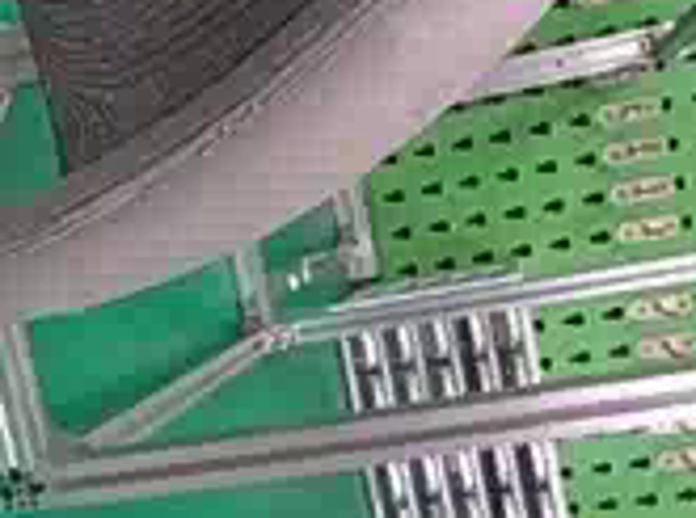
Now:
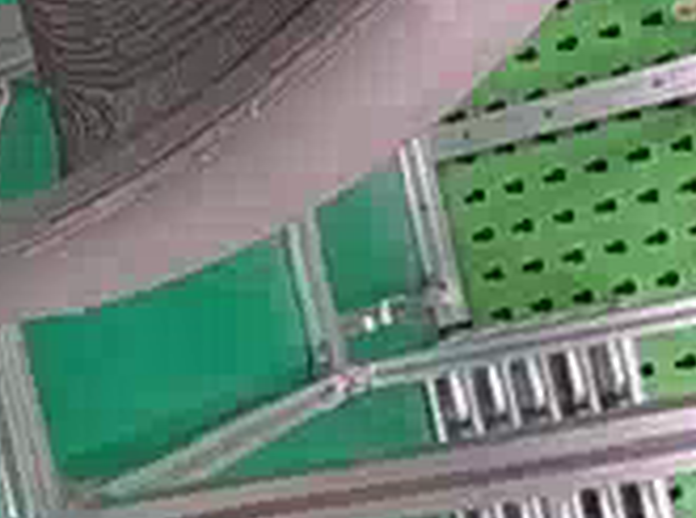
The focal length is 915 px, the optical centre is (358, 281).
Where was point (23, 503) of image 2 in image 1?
[21, 452]
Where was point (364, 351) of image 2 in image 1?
[287, 306]
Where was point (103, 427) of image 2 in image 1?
[81, 380]
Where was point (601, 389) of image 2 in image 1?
[498, 346]
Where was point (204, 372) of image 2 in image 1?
[154, 332]
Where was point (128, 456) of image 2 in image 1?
[96, 410]
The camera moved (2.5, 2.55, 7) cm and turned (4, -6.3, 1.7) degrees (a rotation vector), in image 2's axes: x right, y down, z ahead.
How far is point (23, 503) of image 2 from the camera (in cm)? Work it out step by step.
In image 1: (21, 452)
Lens distortion: small
Without the rotation = (21, 452) rotated by (-4, 6.3, -1.7) degrees = (133, 521)
Disparity in x = 133 - 23 = 110 px
Pixels from centre = 133 - 358 = -225 px
Depth = (focal length * move right - pixels from centre * move ahead) / disparity = (915 * 2.5 - (-225) * 7) / 110 = (2287.5 - (-1575)) / 110 = 3862.5 / 110 = 35.1 cm
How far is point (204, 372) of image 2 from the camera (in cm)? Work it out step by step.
In image 1: (154, 332)
Lens distortion: small
Without the rotation = (154, 332) rotated by (-4, 6.3, -1.7) degrees = (259, 399)
Disparity in x = 259 - 204 = 55 px
Pixels from centre = 259 - 358 = -99 px
Depth = (focal length * move right - pixels from centre * move ahead) / disparity = (915 * 2.5 - (-99) * 7) / 55 = (2287.5 - (-693)) / 55 = 2980.5 / 55 = 54.2 cm
